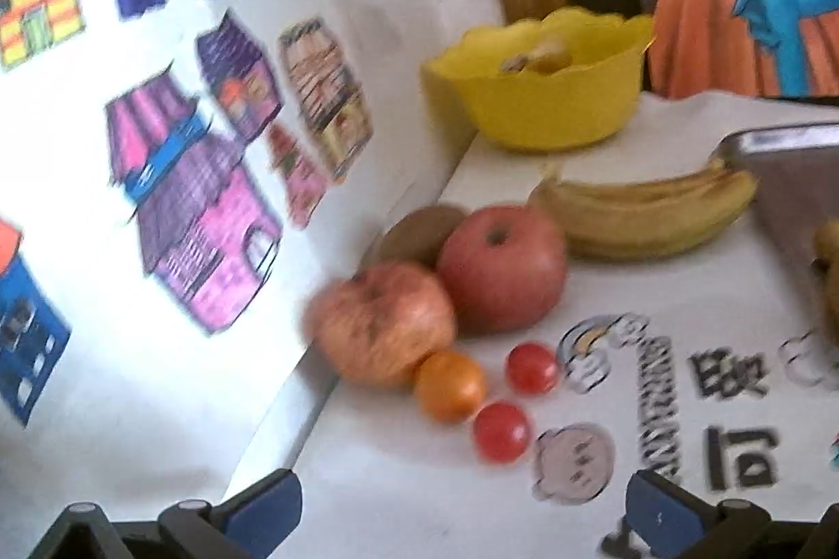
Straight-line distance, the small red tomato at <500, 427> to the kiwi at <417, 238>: 13 cm.
